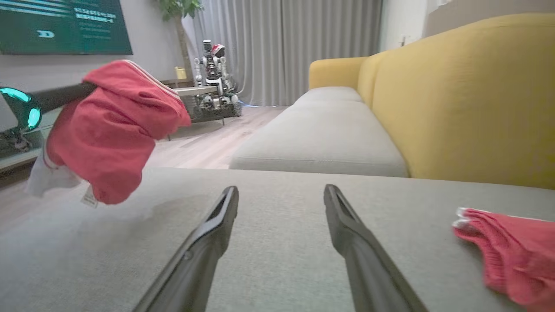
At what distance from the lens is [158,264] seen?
257 millimetres

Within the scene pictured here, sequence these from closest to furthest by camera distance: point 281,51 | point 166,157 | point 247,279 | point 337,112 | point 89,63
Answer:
point 247,279 → point 337,112 → point 166,157 → point 89,63 → point 281,51

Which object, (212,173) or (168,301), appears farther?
(212,173)

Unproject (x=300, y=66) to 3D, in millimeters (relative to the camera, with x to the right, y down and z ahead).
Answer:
(377, -1780, 3567)

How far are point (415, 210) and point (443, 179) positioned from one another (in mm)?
310

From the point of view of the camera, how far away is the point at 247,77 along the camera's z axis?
3.864 m

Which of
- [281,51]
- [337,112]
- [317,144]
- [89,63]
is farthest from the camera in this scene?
[281,51]

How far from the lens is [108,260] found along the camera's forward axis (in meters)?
0.270

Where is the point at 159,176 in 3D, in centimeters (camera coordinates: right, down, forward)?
(-27.9, 0.7, 50.3)

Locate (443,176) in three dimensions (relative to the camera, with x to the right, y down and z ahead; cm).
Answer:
(41.8, 0.8, 53.3)

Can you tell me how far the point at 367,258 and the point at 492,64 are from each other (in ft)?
1.919

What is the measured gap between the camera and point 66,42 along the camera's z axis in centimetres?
188.1

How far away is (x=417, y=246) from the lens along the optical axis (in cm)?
25.1

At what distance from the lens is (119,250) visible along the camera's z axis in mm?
283

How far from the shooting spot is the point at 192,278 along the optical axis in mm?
65

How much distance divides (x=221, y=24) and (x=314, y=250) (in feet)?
14.415

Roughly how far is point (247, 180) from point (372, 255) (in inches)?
15.49

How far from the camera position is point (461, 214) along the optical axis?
0.913 ft

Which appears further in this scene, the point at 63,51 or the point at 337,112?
the point at 63,51

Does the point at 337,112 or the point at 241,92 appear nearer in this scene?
the point at 337,112

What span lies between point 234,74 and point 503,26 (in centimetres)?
400.9

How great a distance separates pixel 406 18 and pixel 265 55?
234.0cm

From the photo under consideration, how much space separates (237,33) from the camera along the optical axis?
11.812 ft
